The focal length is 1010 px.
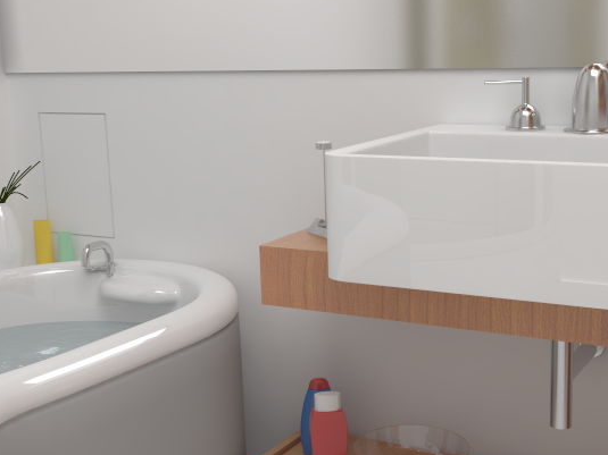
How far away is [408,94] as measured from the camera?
2.19m

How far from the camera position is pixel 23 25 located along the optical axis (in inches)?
107

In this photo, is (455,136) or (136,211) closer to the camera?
(455,136)

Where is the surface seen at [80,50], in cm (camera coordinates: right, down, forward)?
(-58, -46, 263)

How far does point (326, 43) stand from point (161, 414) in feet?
2.93

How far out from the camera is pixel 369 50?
2.21 metres

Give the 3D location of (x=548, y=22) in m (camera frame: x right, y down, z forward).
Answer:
(0.49, -0.41, 2.01)

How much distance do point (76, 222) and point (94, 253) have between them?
0.32ft

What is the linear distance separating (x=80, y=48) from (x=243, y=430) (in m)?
1.08

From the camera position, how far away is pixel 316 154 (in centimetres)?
234

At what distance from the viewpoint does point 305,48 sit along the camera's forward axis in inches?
90.2

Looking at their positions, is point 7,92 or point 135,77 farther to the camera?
point 7,92

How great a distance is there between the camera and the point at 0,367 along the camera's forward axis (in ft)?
7.20

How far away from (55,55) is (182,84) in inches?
16.2

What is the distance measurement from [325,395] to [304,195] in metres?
0.50

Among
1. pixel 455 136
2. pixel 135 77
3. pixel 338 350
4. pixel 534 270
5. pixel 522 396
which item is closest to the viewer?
pixel 534 270

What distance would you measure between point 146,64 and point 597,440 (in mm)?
1391

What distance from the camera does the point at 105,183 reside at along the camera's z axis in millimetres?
2678

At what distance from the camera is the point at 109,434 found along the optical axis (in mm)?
1878

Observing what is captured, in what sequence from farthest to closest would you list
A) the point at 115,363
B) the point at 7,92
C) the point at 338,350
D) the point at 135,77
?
the point at 7,92 → the point at 135,77 → the point at 338,350 → the point at 115,363

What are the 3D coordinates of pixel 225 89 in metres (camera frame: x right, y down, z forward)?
(-0.19, -0.33, 2.43)

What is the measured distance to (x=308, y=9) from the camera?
2.27m

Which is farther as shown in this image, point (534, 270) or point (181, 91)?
point (181, 91)
